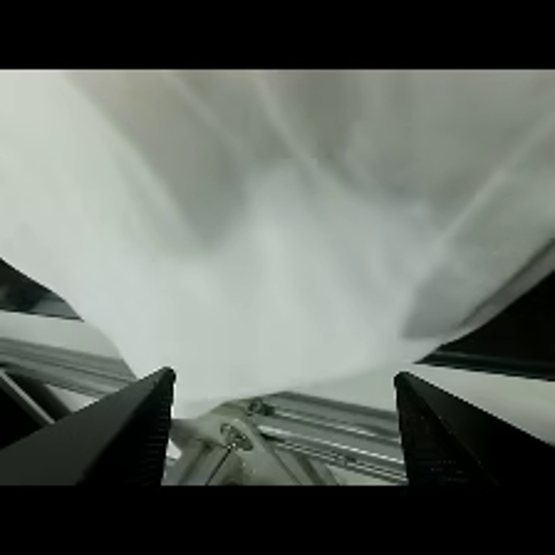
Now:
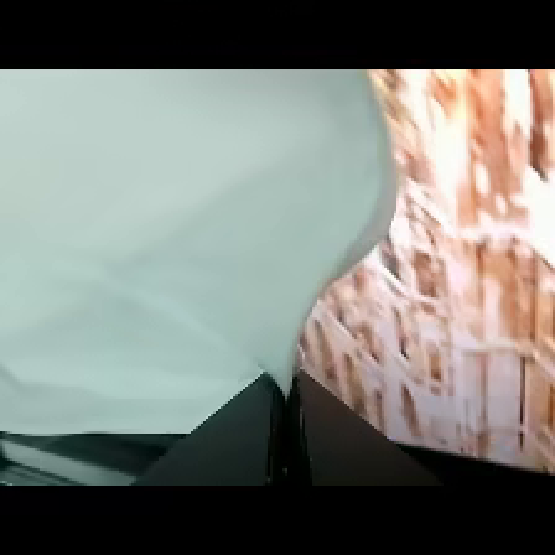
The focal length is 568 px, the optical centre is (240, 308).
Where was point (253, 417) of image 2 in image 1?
on the gripper
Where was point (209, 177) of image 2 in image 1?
out of view
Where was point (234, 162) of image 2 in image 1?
out of view
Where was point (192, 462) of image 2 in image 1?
on the gripper
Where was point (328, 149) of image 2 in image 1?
out of view
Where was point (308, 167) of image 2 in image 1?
out of view
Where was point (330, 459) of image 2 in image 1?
on the gripper
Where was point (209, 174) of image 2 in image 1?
out of view
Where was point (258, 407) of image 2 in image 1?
on the gripper
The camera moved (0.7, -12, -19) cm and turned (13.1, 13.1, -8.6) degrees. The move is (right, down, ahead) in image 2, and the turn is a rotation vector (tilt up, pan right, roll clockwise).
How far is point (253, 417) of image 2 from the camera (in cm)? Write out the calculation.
Match in image 1: it moves with the camera, so can't triangulate
Estimated depth ≈ 13.4 cm
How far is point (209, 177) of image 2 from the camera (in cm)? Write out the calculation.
Match in image 1: out of view, so can't triangulate
Estimated depth ≈ 19.4 cm
